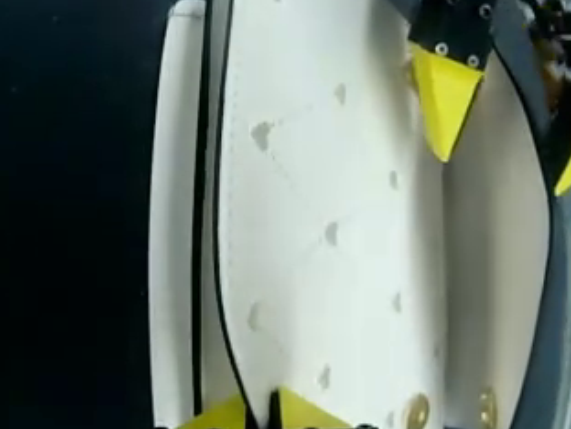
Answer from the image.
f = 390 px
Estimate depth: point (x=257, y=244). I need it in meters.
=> I'd say 0.103 meters.
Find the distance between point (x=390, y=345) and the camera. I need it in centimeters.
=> Looks like 14.3 centimeters.
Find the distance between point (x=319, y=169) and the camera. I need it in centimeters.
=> Approximately 12.2 centimeters.
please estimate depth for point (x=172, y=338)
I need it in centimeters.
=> Maybe 12.7 centimeters.
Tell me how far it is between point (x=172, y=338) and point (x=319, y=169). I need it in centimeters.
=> 7.6 centimeters or so.
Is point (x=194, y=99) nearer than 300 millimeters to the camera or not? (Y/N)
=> Y
